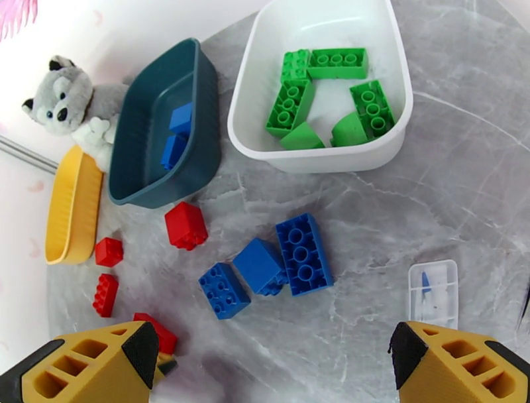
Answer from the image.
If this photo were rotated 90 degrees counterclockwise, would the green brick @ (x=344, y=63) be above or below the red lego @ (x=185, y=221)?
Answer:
above
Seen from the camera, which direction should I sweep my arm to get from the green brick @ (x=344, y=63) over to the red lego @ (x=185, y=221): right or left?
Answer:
left
